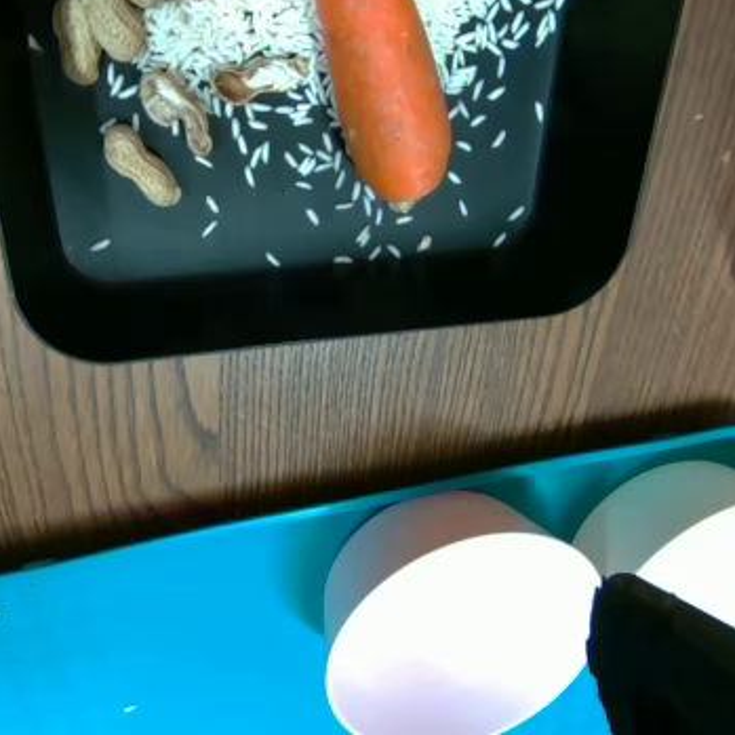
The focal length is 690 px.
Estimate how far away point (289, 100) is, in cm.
21.0
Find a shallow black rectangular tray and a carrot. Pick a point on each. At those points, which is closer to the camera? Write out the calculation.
Shallow black rectangular tray: at (188, 293), depth ~ 22.9 cm
Carrot: at (384, 70), depth ~ 18.6 cm
Compare the depths: 18.6 < 22.9
Closer: carrot
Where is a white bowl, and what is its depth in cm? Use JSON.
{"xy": [731, 542], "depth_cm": 28.0}
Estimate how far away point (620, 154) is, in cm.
20.8
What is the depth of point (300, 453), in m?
0.276
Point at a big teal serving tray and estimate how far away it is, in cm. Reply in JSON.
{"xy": [150, 637], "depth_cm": 30.0}
